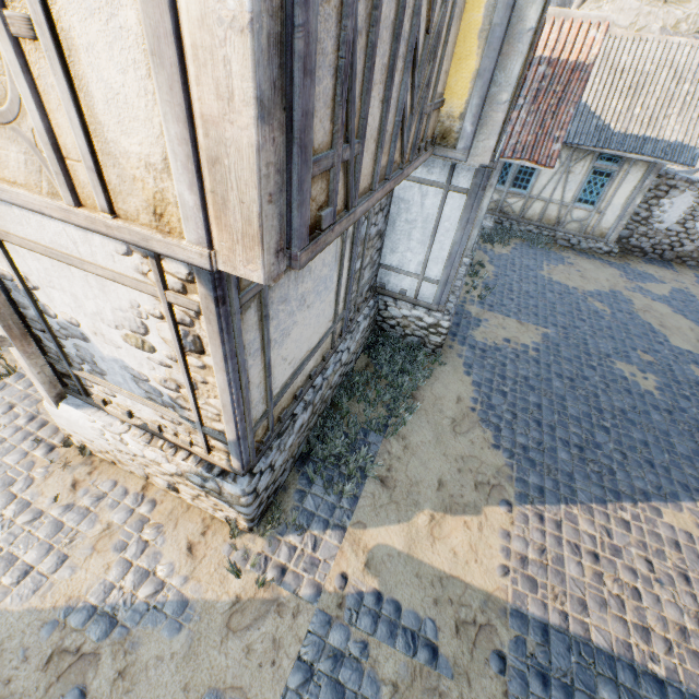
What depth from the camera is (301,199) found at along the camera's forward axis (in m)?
2.02

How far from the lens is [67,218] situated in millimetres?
2377

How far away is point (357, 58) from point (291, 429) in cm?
415

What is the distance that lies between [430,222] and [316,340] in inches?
132

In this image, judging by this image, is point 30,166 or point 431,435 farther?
point 431,435

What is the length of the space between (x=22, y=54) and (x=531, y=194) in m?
15.5

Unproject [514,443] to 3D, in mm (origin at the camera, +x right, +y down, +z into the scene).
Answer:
(3040, 1736, 6422)

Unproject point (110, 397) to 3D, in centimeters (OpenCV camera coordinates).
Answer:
(-309, 62, 453)

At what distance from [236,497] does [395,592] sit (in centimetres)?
236

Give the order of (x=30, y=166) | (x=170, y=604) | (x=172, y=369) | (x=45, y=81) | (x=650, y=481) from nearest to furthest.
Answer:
(x=45, y=81), (x=30, y=166), (x=172, y=369), (x=170, y=604), (x=650, y=481)

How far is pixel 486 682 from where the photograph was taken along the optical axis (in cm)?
391

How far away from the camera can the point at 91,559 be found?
4332 millimetres

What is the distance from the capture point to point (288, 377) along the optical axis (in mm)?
4613

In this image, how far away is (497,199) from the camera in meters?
14.3

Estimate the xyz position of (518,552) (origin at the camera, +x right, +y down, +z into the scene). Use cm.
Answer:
(241, 290, 500)

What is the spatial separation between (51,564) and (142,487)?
119 centimetres

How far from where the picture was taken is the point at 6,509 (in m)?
4.64

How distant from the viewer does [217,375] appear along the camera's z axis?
3.19 metres

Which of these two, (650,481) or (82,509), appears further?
(650,481)

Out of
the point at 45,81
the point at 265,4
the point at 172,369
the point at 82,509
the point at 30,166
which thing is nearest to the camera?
the point at 265,4

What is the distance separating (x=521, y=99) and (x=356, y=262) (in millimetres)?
7772

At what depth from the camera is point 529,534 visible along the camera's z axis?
5203mm

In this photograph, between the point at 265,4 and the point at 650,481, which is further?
the point at 650,481
